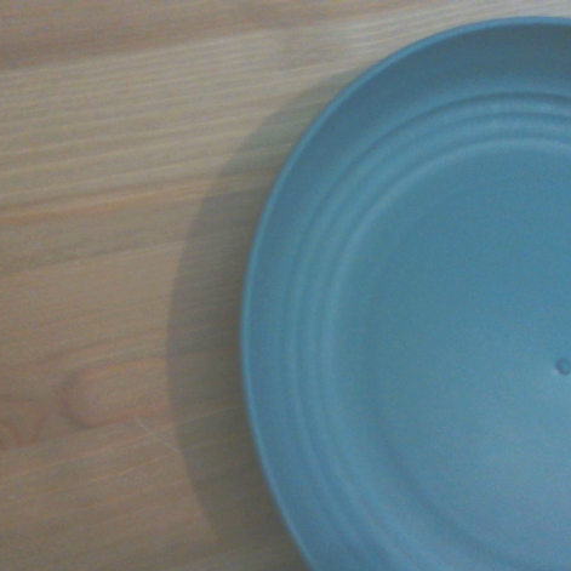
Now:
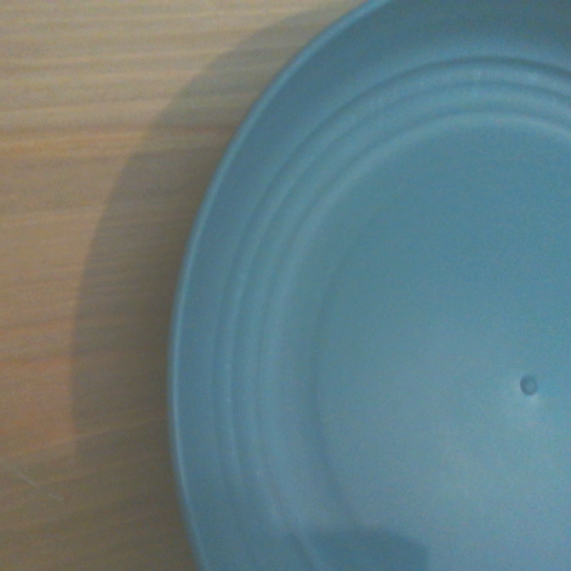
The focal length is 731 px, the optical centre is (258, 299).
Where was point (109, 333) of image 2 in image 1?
[223, 331]
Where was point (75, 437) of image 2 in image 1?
[204, 413]
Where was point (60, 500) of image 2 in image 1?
[197, 463]
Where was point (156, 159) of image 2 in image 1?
[247, 194]
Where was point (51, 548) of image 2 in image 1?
[194, 501]
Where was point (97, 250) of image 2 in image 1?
[208, 268]
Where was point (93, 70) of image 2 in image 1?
[193, 133]
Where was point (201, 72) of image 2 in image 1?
[275, 124]
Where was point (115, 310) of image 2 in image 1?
[226, 313]
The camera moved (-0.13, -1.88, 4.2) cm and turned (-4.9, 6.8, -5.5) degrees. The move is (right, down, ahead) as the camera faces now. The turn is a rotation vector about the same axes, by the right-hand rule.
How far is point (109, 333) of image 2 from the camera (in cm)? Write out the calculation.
Same point in image 1: (223, 331)
Lens distortion: small
Without the rotation = (223, 331) rotated by (4.9, -6.8, 5.5) degrees = (135, 261)
Parallax in y = 261 - 333 = -72 px
Pixels from centre = 261 - 299 = -38 px
Depth = (focal length · move down - pixels from centre · move ahead) / parallax = (731 · (-1.88) - (-38) · 4.2) / (-72) = (-1374.28 - (-159.6)) / (-72) = -1214.68 / (-72) = 16.9 cm
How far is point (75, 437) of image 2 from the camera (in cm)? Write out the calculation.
Same point in image 1: (204, 413)
Lens distortion: small
Without the rotation = (204, 413) rotated by (4.9, -6.8, 5.5) degrees = (109, 341)
Parallax in y = 341 - 437 = -96 px
Pixels from centre = 341 - 299 = 42 px
Depth = (focal length · move down - pixels from centre · move ahead) / parallax = (731 · (-1.88) - 42 · 4.2) / (-96) = (-1374.28 - 176.4) / (-96) = -1550.68 / (-96) = 16.2 cm
